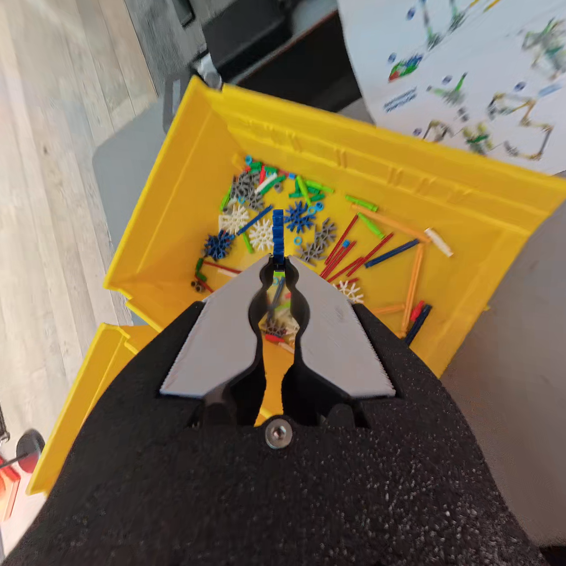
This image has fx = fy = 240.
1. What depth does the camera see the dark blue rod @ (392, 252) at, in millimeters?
237 mm
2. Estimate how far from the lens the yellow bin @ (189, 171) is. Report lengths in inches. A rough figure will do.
10 in
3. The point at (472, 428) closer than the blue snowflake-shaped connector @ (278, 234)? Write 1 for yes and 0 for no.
0
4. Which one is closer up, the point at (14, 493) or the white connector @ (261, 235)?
the white connector @ (261, 235)
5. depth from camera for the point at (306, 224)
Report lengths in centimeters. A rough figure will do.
27 cm
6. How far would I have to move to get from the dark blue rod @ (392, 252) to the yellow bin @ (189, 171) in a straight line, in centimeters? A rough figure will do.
22 cm
